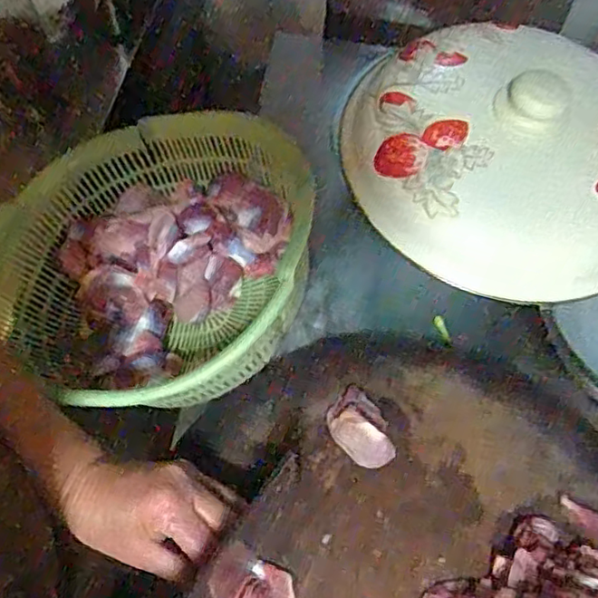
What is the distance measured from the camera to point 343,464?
43.5 centimetres

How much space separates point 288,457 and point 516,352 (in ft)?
0.631

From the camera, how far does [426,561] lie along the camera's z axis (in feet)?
1.333

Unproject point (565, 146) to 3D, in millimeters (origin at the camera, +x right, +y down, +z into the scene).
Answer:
(200, -113, 474)

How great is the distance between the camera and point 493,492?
1.421 ft

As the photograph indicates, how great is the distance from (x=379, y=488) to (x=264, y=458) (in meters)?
0.087

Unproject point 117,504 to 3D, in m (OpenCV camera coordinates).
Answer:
(-0.113, 0.127, 0.361)

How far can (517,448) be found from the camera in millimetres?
449

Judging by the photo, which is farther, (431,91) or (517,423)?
(431,91)

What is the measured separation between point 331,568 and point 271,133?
1.165 ft

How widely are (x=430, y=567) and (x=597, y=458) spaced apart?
153 millimetres

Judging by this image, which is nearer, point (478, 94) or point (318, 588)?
point (318, 588)

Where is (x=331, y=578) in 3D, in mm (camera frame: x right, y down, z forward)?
(22, 190, 397)

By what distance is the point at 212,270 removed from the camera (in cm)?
52.5

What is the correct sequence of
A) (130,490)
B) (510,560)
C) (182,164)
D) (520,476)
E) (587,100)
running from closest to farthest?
(130,490), (510,560), (520,476), (587,100), (182,164)

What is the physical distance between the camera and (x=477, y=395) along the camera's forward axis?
46.2 centimetres

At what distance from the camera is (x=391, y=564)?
0.404m

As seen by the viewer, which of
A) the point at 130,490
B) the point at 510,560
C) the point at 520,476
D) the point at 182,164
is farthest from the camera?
the point at 182,164

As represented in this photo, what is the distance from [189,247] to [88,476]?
0.224 m

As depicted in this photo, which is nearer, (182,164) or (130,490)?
(130,490)

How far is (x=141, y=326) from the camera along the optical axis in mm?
501

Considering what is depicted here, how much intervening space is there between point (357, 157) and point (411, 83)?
7.4cm

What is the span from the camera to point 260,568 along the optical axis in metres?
0.392
